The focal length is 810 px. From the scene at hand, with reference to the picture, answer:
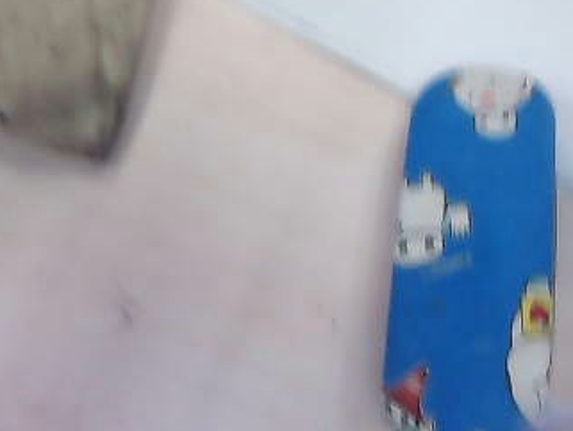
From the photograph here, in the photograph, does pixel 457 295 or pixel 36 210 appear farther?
pixel 36 210

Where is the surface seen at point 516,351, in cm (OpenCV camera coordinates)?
(8.2, 4.8, 29.1)

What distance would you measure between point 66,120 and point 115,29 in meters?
0.049

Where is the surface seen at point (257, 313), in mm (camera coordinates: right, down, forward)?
(-12, 41, 353)

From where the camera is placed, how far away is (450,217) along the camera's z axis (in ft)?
1.015

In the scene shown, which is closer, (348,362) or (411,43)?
(348,362)

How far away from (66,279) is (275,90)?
12.8cm

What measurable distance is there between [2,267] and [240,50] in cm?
15.0

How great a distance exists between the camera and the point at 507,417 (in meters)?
0.285

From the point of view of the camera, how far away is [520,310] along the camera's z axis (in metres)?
0.294

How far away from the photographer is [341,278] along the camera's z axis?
13.75 inches

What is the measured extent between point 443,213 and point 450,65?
0.296 ft

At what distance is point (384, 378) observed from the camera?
1.001 feet

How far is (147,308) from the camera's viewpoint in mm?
367

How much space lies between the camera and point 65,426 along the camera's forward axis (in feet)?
1.177

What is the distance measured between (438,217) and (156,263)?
133 millimetres

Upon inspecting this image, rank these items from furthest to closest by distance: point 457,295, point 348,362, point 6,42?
1. point 6,42
2. point 348,362
3. point 457,295

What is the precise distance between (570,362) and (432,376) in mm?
61

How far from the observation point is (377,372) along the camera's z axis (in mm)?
333

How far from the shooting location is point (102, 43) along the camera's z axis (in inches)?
15.25

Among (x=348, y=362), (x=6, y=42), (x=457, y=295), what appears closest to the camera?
(x=457, y=295)

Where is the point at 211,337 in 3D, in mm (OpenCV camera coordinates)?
(-31, 51, 355)

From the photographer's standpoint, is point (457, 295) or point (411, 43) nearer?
point (457, 295)
